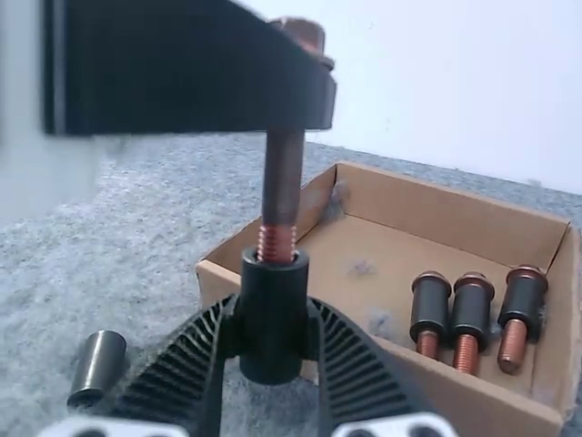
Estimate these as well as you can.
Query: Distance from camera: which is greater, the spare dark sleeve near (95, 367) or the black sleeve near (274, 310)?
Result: The spare dark sleeve
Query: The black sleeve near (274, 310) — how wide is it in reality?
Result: 2.1 cm
